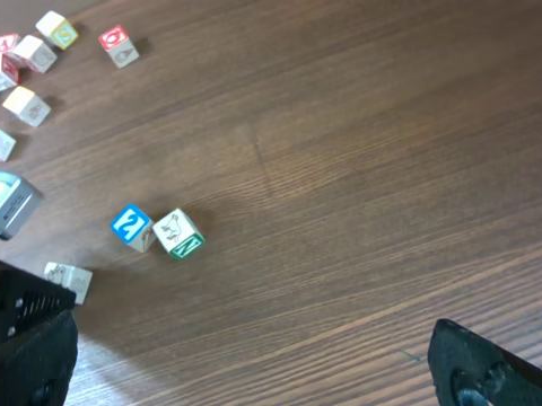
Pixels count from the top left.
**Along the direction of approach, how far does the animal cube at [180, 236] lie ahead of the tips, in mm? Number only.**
202

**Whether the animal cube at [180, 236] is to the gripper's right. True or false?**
False.

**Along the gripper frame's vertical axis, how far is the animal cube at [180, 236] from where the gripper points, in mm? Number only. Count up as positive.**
-86

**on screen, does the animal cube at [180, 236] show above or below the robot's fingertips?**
Above.

